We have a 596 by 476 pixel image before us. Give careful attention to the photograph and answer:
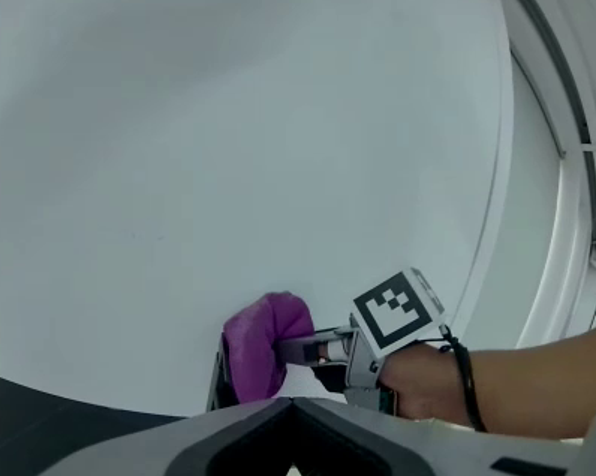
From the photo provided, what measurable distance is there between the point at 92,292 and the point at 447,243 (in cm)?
60.5

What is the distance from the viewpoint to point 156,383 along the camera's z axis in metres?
0.246

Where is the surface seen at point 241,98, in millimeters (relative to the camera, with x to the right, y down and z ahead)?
(-67, -177, 267)

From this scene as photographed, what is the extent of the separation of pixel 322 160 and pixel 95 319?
0.369 meters

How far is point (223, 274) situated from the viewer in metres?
0.274

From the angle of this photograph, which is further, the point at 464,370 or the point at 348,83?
the point at 348,83

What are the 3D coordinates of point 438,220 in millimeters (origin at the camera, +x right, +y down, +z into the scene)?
(270, -42, 409)

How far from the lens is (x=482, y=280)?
0.513 meters

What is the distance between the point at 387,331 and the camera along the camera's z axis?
175 mm

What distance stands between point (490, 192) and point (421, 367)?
54.8 centimetres

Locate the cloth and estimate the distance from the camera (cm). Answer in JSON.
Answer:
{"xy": [264, 345], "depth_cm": 23.1}

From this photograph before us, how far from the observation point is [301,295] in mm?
313

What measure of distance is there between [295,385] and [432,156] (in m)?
0.470

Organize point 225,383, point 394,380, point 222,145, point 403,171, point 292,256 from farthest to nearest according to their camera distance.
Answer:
point 403,171, point 292,256, point 222,145, point 225,383, point 394,380

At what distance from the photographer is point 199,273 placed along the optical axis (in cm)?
26.4

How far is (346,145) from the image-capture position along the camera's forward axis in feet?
1.058

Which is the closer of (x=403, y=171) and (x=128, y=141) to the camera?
(x=128, y=141)

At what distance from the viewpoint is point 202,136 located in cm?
25.5
